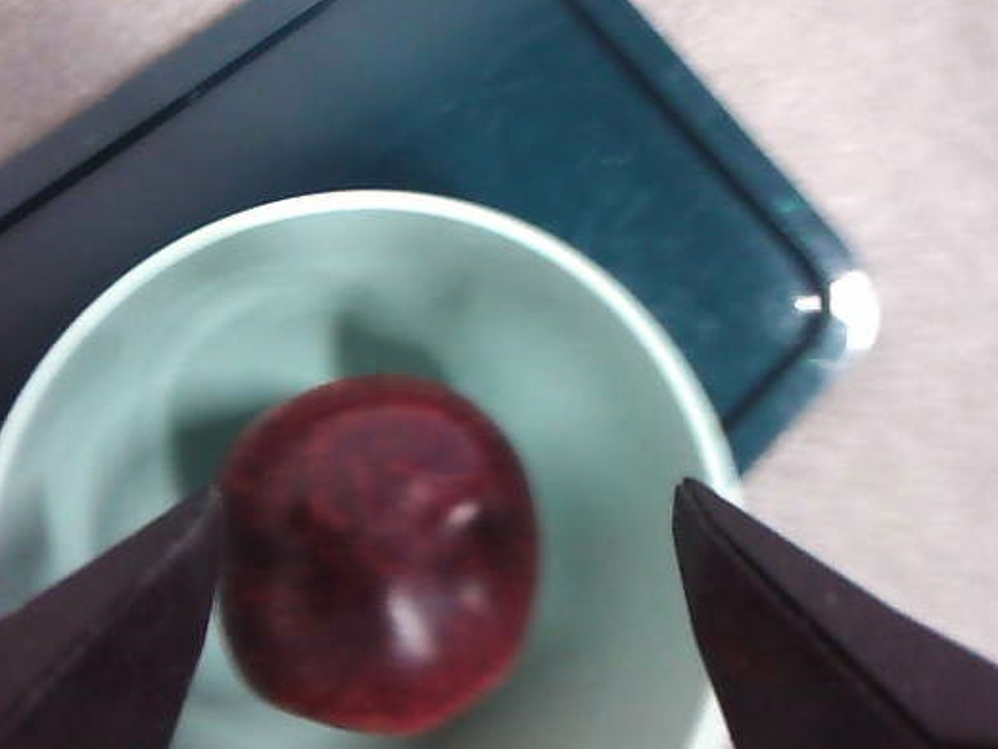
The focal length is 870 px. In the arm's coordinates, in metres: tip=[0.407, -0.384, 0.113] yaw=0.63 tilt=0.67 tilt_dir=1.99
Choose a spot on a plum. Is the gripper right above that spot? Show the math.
Plum: at (382, 554)
Going straight down, the gripper lands at: (437, 516)
Error right in the image ≈ -0.009 m
Error up in the image ≈ -0.006 m
Image right, in the arm's axes = (cos(yaw), sin(yaw)) = (cos(0.63), sin(0.63)) = (0.808, 0.589)
Image up, in the arm's axes = (-sin(yaw), cos(yaw)) = (-0.589, 0.808)
Move = error right × image right + error up × image up = -0.009 × (0.808, 0.589) + (-0.006) × (-0.589, 0.808) = (-0.004, -0.010) m
Target = tip + move = (0.407, -0.384) + (-0.004, -0.010) = (0.403, -0.394) m
Distance to move = √((-0.004)² + (-0.010)²) = 0.011 m
Lined up (within 0.02 m)? 0.011 < 0.02, so yes
